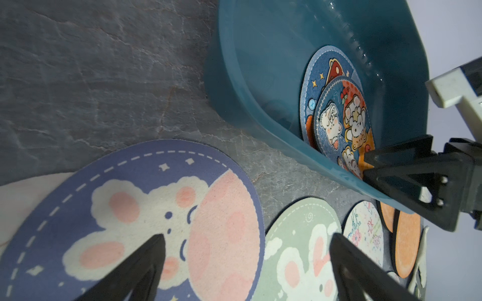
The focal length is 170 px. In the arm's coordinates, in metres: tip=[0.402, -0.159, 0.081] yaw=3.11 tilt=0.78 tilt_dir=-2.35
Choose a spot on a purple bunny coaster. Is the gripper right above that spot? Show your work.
Purple bunny coaster: at (146, 218)
Where the gripper would land: (203, 216)
Gap right in the picture ≈ -0.043 m
Gap up in the picture ≈ 0.005 m
Picture right, in the arm's axes = (cos(yaw), sin(yaw)) = (cos(3.11), sin(3.11)) = (-1.000, 0.032)
Picture up, in the arm's axes = (-sin(yaw), cos(yaw)) = (-0.032, -1.000)
Move = gap right × picture right + gap up × picture up = -0.043 × (-1.000, 0.032) + 0.005 × (-0.032, -1.000) = (0.043, -0.006) m
Goal = tip + move = (0.402, -0.159) + (0.043, -0.006) = (0.445, -0.165) m
Length of the move = √(0.043² + (-0.006)²) = 0.043 m
Lined up (within 0.02 m)? 0.043 ≥ 0.02, so no
